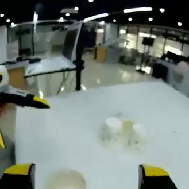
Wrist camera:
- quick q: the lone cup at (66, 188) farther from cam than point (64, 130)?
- No
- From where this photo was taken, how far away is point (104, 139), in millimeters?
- 346 millimeters
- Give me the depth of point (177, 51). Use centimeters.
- 429.3 centimeters
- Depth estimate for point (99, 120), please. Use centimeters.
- 47.5 centimeters
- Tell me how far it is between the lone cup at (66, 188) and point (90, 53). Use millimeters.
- 6281 millimeters
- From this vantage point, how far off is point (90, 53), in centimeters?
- 600.1 centimeters
